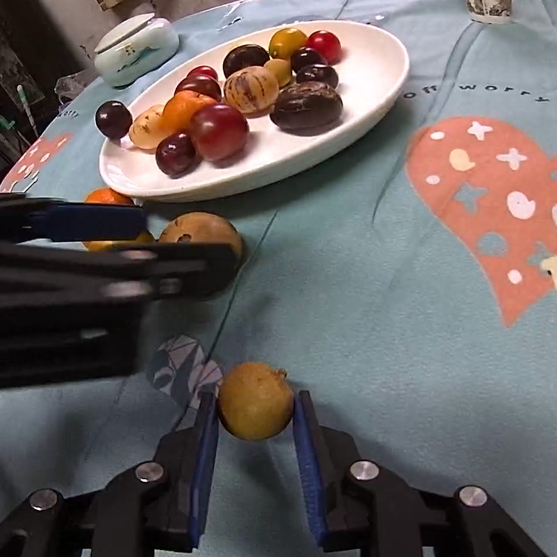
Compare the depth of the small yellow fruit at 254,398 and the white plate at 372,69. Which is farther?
The white plate is the farther one.
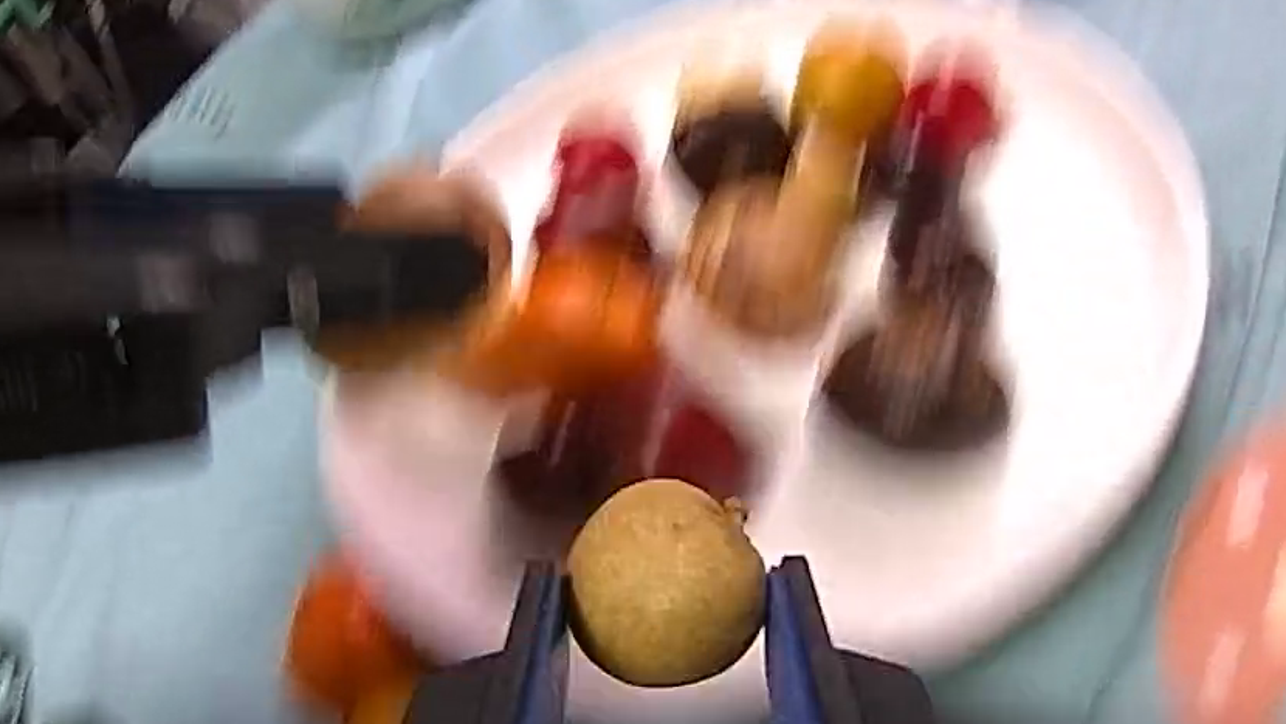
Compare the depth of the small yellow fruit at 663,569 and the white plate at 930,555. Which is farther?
The white plate is the farther one.
